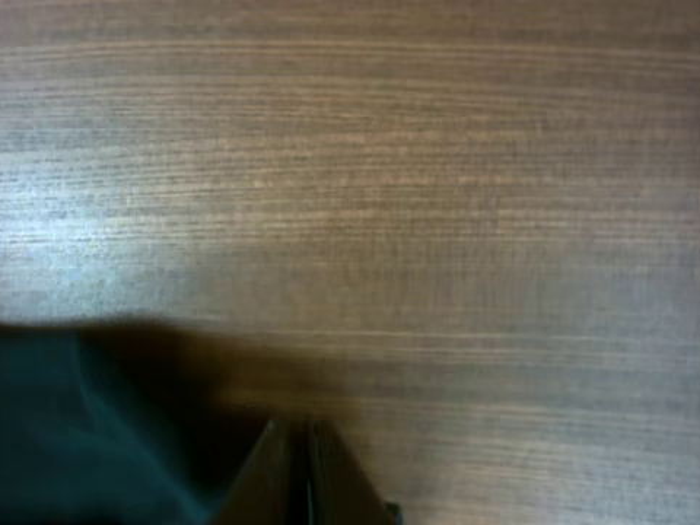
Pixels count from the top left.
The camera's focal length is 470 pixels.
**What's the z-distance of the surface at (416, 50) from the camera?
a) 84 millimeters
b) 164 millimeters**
b)

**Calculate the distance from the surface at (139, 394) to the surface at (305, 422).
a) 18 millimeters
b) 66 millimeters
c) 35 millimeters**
b)

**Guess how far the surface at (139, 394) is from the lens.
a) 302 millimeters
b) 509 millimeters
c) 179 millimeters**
c)

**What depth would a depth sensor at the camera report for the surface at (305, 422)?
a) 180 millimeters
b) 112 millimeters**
a)

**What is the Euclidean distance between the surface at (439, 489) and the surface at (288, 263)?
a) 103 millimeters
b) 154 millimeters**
a)

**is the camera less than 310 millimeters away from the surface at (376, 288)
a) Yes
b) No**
a)

